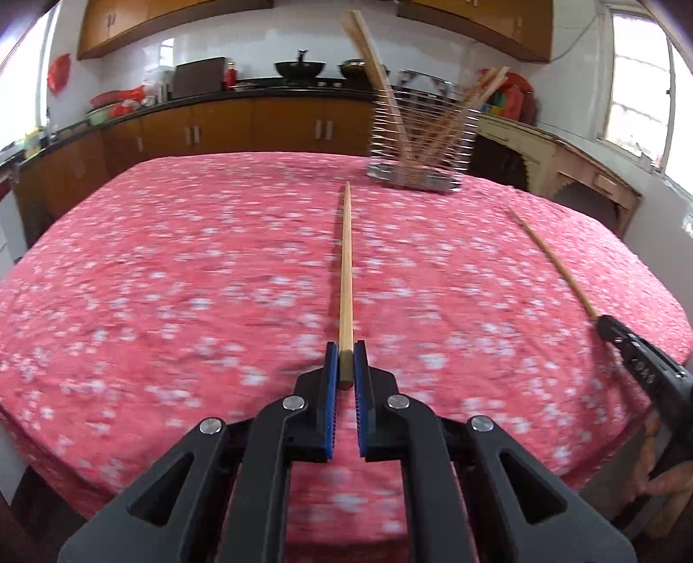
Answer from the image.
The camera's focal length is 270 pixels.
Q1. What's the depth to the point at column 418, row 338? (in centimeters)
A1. 14.5

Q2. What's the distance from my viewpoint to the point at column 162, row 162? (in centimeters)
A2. 37.4

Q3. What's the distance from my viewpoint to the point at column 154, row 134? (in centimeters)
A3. 111.3

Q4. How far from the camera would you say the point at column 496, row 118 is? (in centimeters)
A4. 90.6

